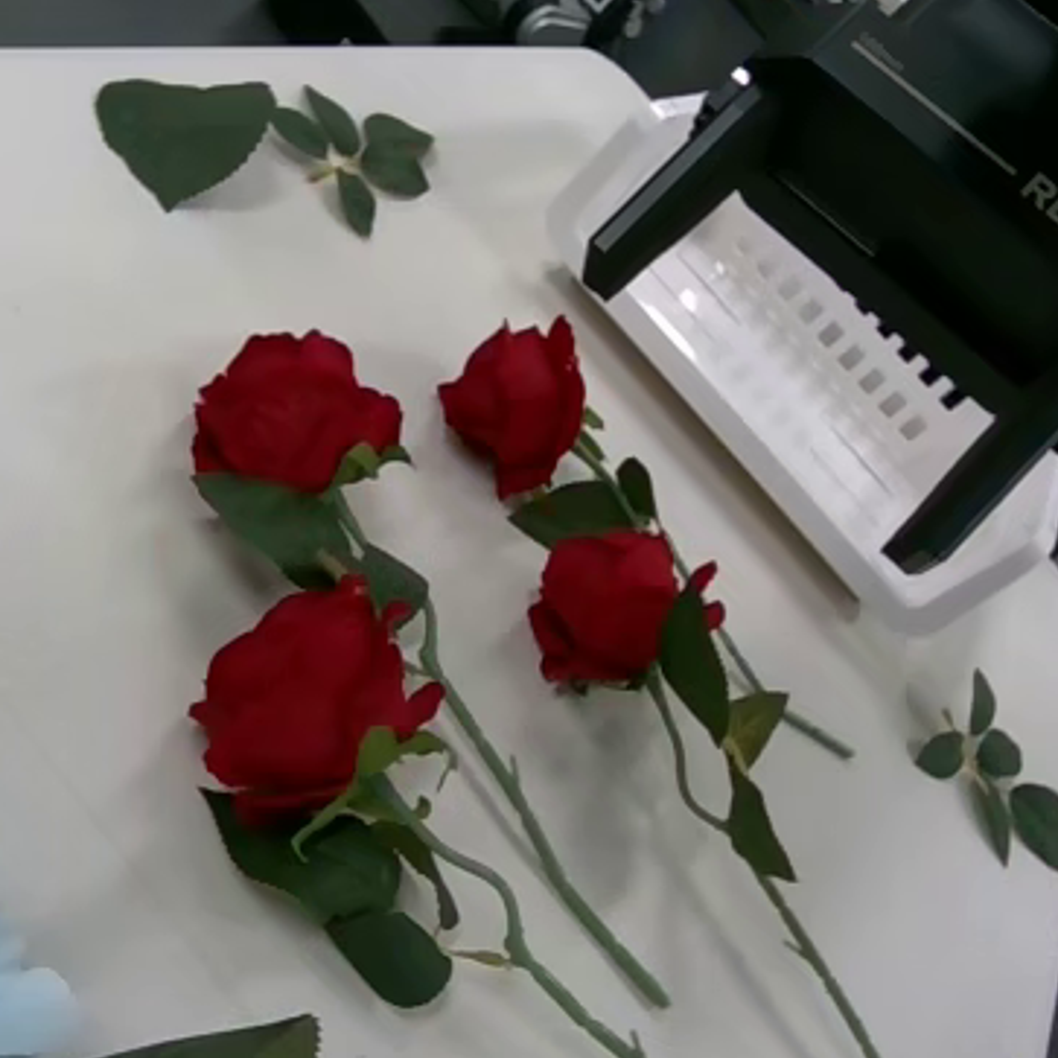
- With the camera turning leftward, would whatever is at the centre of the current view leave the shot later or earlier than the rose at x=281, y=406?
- Earlier.
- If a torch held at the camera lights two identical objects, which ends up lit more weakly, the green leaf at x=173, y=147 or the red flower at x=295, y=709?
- The green leaf.
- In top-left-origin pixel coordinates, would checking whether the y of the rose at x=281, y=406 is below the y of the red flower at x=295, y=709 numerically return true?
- Yes.
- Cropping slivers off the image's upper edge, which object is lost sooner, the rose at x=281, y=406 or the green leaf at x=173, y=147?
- The green leaf.
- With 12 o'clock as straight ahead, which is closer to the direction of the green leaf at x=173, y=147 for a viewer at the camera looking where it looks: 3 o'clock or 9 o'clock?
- 9 o'clock.
